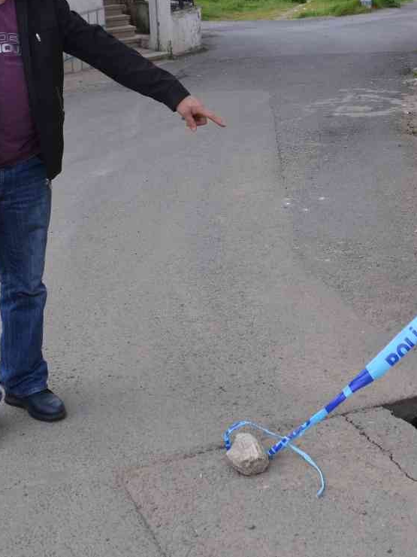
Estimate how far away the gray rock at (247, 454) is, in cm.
323.0
